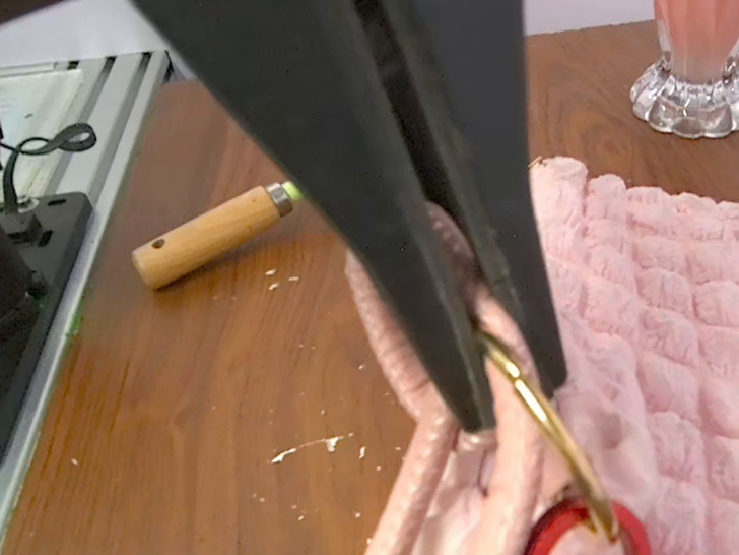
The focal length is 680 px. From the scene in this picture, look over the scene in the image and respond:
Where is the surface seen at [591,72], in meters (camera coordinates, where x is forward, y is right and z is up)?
(0.607, 0.209, 0.177)

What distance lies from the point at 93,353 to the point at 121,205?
144mm

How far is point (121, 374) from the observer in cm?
40.3

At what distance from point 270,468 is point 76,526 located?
0.086 m

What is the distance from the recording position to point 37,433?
38.5 cm

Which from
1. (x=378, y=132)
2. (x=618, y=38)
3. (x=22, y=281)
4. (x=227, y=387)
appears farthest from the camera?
(x=618, y=38)

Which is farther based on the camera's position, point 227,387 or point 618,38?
point 618,38

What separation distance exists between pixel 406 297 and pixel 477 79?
0.105ft

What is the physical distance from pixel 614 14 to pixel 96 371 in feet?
1.763

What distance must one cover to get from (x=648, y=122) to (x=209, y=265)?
0.341 m

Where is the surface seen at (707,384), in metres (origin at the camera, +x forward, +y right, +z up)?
(0.175, 0.095, -0.028)

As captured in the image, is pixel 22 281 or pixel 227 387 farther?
pixel 22 281

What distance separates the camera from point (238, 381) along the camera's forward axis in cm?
38.2

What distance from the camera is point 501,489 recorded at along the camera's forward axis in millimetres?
103

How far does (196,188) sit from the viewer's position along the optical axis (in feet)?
1.759

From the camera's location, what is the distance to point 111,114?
2.098 ft

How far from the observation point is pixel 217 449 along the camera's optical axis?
0.353 m

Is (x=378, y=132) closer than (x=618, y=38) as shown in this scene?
Yes

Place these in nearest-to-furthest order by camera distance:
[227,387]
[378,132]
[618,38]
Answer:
[378,132] < [227,387] < [618,38]

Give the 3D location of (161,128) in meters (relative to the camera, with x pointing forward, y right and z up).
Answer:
(0.618, -0.164, 0.116)

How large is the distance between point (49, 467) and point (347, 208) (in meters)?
0.319

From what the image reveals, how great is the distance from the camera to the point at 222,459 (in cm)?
34.7

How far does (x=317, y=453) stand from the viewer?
1.110 ft
